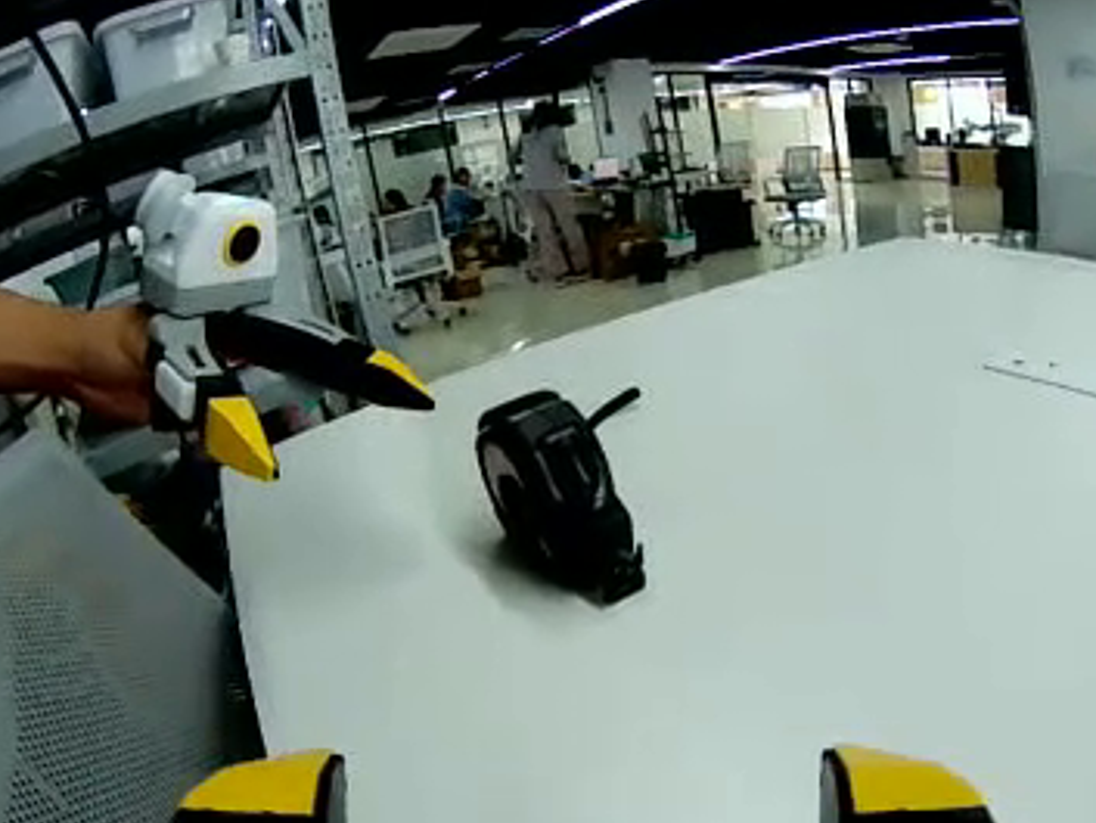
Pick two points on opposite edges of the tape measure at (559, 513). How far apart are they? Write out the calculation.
Physical size ≈ 9.6 cm
Edges: (556, 392), (562, 584)
Size in pixels = √((562 - 556)² + (584 - 392)²) = 192 px
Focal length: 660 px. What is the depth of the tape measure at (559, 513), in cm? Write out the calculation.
Depth = focal length × physical size / size in pixels = 660 × 9.6 / 192 = 33.0 cm
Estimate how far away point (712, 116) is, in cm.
515.8
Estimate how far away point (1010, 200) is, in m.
4.268
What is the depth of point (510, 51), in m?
5.090
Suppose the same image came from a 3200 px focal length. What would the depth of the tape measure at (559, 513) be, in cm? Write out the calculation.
Depth = focal length × physical size / size in pixels = 3200 × 9.6 / 192 = 160.0 cm
